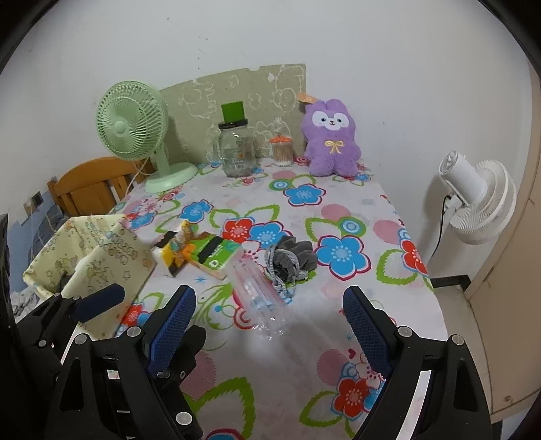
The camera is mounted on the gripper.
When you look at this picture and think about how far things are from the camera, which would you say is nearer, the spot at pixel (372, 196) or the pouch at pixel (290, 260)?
pouch at pixel (290, 260)
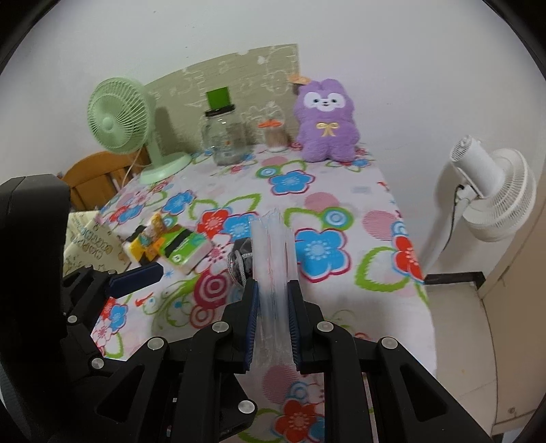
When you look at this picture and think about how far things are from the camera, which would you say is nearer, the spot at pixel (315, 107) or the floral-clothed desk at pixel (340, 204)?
floral-clothed desk at pixel (340, 204)
